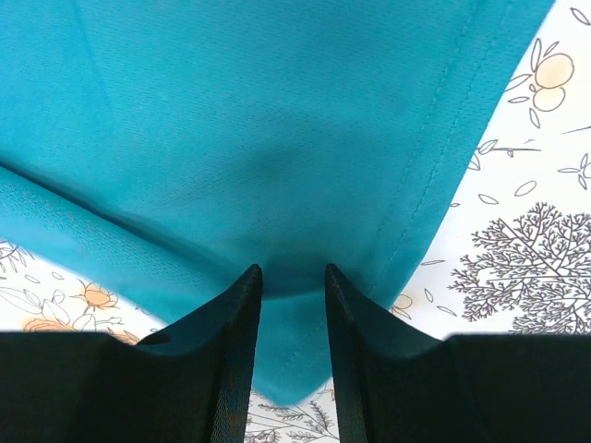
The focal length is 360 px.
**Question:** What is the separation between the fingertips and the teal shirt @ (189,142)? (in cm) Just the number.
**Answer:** 6

